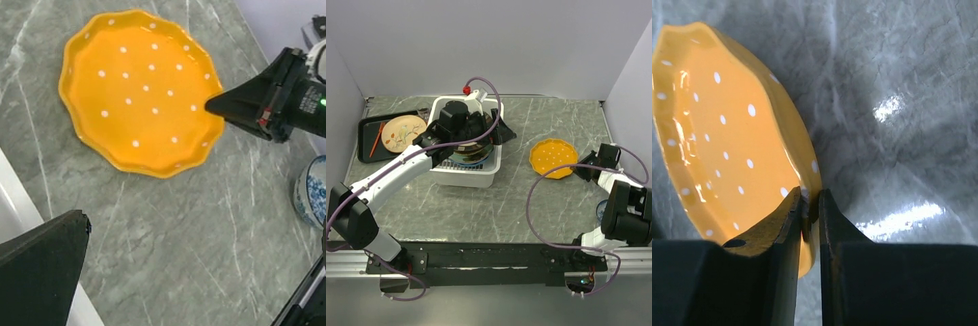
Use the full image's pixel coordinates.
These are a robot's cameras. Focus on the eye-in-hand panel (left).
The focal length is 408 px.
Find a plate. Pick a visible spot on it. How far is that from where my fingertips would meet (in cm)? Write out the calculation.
Where the fingertips would meet: at (204, 222), depth ≈ 14.9 cm
Plate: at (142, 91), depth ≈ 47.2 cm
Ahead = object depth - fingertip depth = 47.2 - 14.9 = 32.3 cm
Right of the fingertips ≈ -8.5 cm
Down from the fingertips ≈ -11.3 cm
Straight-line distance = √(ahead² + right² + down²) = √(32.3² + (-8.5)² + (-11.3)²) = 35.3 cm
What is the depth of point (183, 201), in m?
0.49
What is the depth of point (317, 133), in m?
0.46
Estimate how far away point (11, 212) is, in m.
0.22
